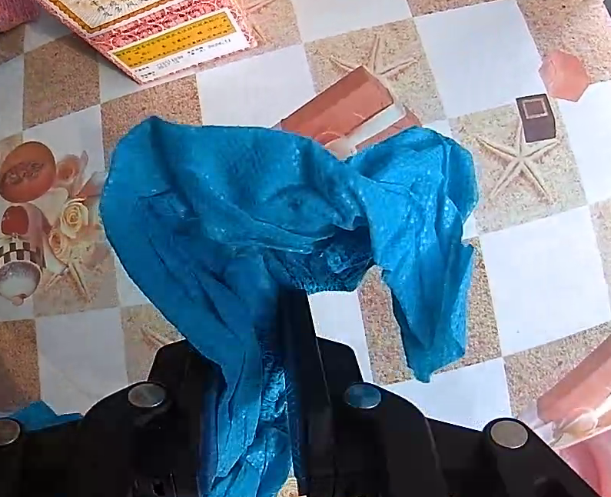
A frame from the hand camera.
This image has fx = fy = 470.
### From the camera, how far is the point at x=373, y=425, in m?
0.078

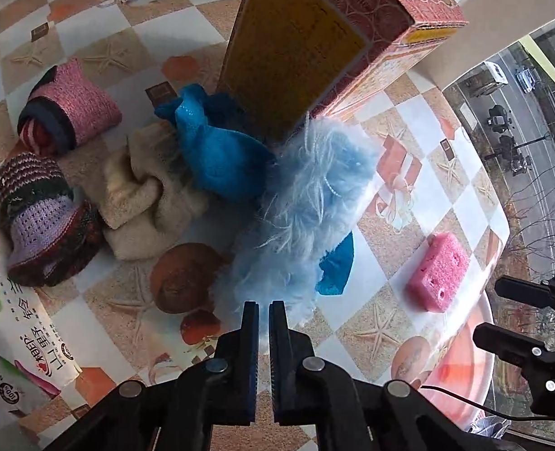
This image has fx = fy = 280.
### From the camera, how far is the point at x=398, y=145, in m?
0.253

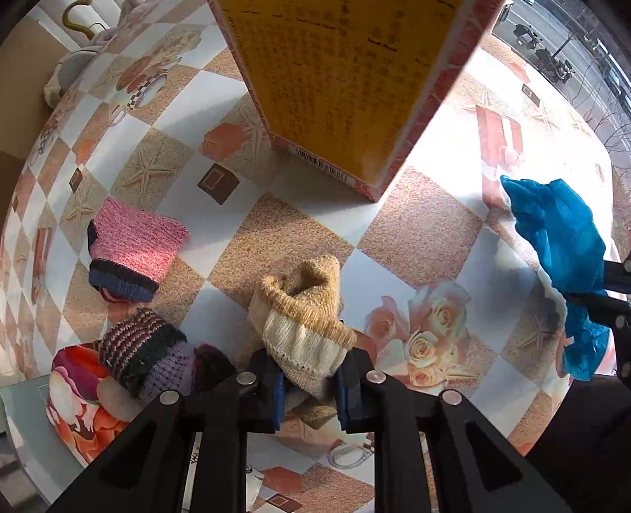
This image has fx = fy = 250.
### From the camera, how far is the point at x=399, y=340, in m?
0.137

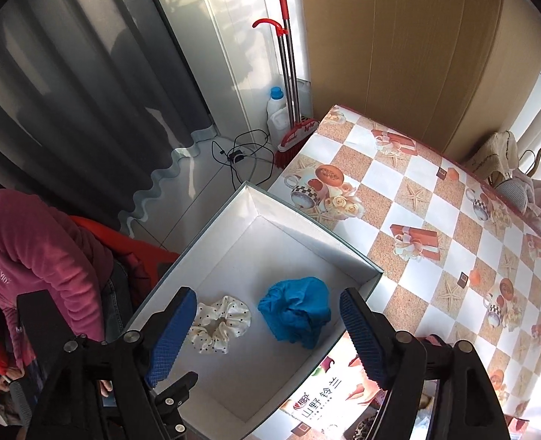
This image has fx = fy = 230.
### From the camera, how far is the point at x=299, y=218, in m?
0.279

